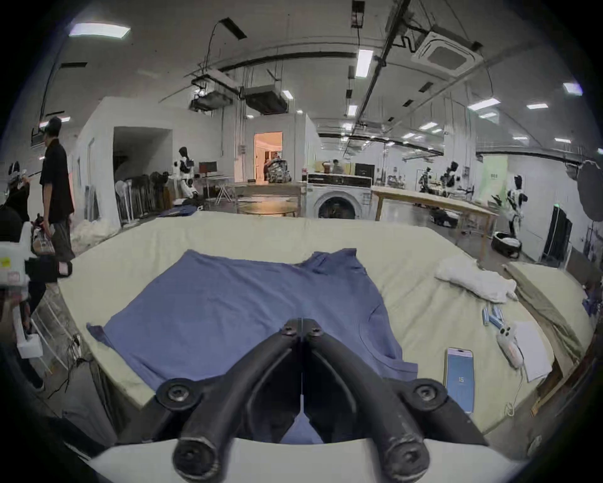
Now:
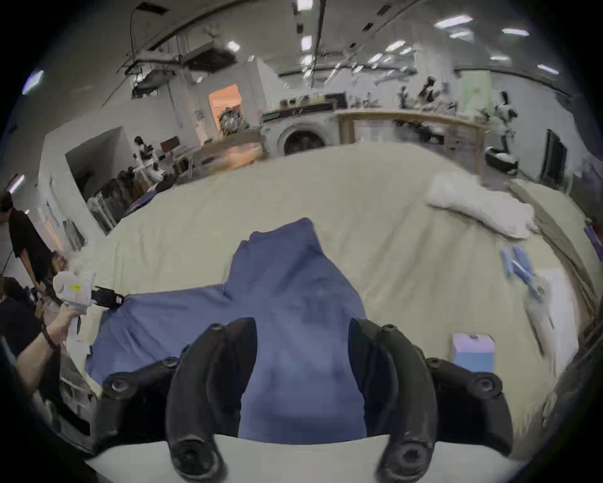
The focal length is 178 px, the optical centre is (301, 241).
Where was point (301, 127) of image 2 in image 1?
[338, 195]
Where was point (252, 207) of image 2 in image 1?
[306, 253]
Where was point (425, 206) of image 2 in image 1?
[434, 278]
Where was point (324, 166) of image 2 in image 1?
[360, 236]
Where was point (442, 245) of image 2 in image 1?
[441, 302]
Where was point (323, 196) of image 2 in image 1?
[362, 259]
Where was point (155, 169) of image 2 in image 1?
[189, 185]
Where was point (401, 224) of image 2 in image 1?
[415, 286]
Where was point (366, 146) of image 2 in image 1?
[391, 225]
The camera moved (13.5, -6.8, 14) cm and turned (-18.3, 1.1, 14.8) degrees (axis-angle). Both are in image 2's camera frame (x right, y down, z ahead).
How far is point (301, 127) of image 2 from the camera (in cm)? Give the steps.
Match in image 1: (338, 195)
Lens distortion: too large to triangulate
Estimated depth ≈ 123.3 cm
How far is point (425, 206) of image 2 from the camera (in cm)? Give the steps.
Match in image 1: (434, 278)
Lens distortion: too large to triangulate
Estimated depth ≈ 36.1 cm
